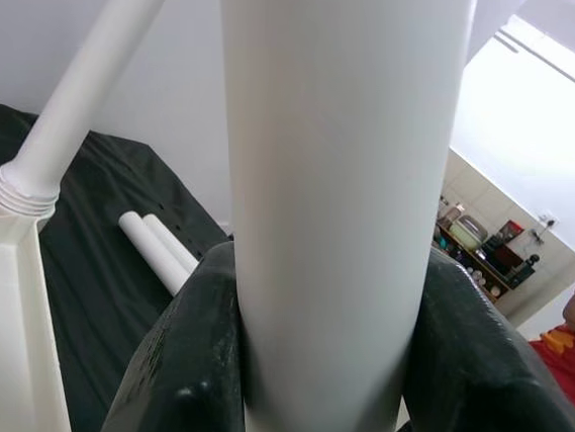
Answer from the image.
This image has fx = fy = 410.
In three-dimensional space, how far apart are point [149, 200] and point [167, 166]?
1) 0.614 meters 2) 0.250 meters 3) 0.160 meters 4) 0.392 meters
3) 0.160 meters

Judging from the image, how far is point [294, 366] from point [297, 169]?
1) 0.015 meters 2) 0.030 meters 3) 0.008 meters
2) 0.030 meters

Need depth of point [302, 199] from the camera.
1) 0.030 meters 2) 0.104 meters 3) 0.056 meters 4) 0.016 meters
3) 0.056 meters

